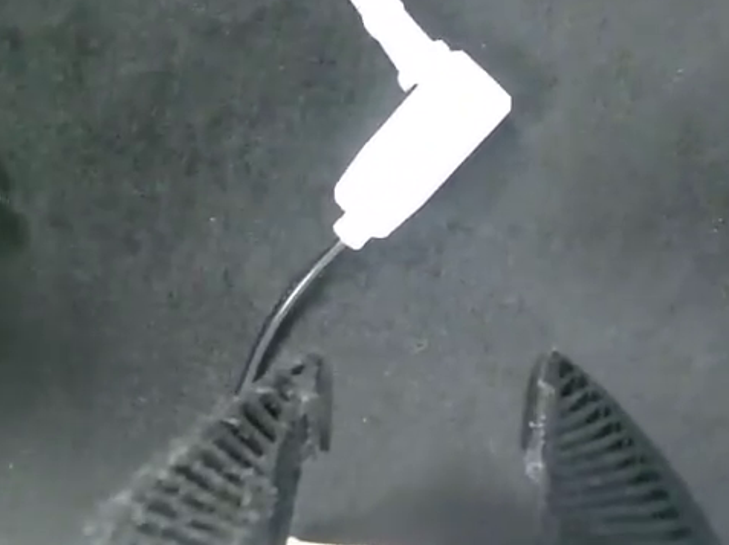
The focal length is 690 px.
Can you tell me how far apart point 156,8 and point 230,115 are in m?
0.03

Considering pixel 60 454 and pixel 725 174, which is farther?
pixel 60 454

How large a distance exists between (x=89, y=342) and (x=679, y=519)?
0.589 feet

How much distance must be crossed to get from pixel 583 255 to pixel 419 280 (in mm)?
49

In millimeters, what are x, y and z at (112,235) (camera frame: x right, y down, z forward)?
(-74, -11, 207)

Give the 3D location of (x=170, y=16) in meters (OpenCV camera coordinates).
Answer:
(-0.052, -0.069, 0.189)

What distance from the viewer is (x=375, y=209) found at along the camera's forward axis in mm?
177

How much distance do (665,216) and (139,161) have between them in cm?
15.2

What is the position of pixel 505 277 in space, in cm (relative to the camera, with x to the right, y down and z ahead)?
(4.2, 0.1, 20.7)

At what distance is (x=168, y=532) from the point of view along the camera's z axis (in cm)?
8.5

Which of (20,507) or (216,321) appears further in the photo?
(20,507)

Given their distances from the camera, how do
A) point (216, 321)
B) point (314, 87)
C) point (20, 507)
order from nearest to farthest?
1. point (314, 87)
2. point (216, 321)
3. point (20, 507)

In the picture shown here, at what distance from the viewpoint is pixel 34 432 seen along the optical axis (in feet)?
0.75

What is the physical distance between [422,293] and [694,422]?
9.7cm

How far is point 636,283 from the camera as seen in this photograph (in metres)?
0.21

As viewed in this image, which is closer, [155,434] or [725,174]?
[725,174]

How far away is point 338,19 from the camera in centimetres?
18.8

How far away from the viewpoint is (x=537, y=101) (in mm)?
192

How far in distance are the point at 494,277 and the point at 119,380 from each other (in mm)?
121

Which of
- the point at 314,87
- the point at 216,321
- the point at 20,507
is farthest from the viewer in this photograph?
the point at 20,507

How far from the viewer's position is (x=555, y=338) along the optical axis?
212mm

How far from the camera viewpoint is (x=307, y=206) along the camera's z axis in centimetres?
20.2

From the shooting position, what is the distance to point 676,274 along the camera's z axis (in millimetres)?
205
